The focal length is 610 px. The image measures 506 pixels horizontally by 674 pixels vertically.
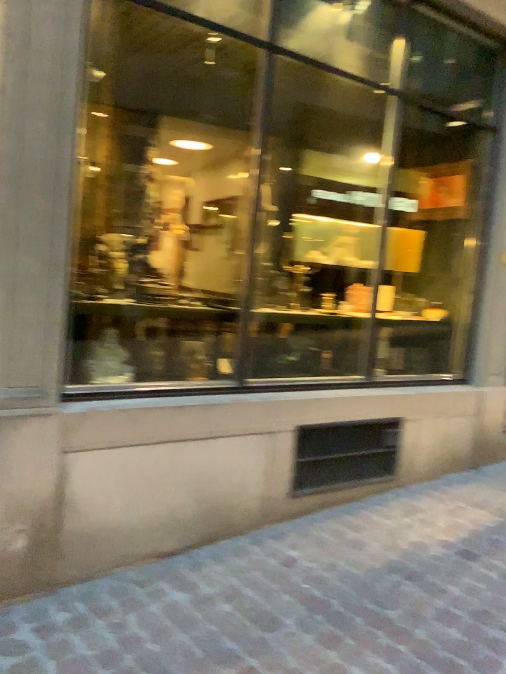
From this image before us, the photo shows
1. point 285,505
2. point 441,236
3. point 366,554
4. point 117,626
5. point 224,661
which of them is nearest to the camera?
point 224,661

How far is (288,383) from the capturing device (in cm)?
280

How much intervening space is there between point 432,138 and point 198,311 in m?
2.25

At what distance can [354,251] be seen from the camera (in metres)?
3.31

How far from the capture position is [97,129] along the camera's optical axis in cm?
207

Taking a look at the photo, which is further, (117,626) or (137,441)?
(137,441)

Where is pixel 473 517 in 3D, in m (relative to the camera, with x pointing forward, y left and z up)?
(2.89, -1.03, -0.84)

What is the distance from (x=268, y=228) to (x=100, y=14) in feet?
4.06

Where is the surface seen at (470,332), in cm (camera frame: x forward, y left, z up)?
(373, -133, 3)

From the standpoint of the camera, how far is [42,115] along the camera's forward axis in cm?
193

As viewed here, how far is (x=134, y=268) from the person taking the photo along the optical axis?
2692mm

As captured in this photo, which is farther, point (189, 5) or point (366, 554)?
point (366, 554)

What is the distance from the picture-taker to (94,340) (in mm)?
2222

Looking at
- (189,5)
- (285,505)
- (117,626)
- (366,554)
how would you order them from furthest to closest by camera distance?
(285,505)
(366,554)
(189,5)
(117,626)

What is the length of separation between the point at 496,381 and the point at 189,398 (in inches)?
80.6

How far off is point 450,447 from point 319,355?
862 mm

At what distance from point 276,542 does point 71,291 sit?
1344mm

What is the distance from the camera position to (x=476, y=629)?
206 cm

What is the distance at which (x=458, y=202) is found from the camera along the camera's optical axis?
3806 millimetres

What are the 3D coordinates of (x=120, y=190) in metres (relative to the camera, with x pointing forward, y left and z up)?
(2.79, 0.61, 0.67)

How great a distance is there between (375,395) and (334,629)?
114 cm

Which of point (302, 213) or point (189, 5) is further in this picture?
point (302, 213)

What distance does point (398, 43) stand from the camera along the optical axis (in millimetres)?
3425
